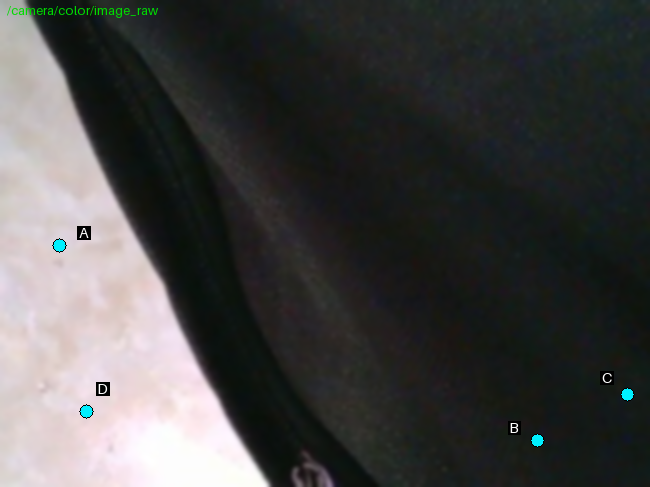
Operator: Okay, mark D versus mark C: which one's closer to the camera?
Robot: Mark C sits closer.
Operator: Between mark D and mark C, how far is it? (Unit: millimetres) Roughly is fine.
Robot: Approximately 197mm.
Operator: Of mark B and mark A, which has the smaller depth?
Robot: That's mark B.
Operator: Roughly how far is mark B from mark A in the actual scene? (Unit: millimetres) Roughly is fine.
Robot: My estimate is 201mm.
